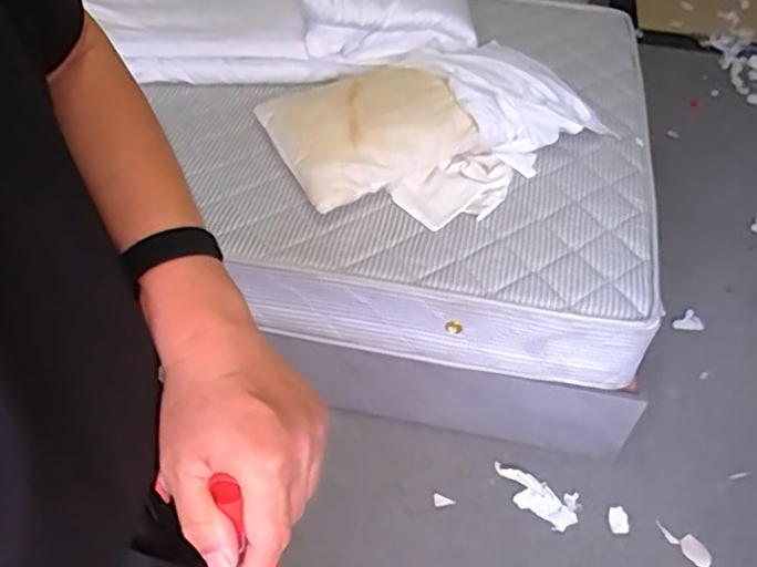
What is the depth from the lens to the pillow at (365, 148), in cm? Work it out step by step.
Edge pixels: (283, 161), (454, 97)
True span parallel to the image plane ≈ 41.2 cm
Apparent span = √((454 - 283)² + (161 - 97)²) = 183 px
Focal length ≈ 690 px
Distance = focal length × true span / apparent span = 690 × 41.2 / 183 = 155.3 cm
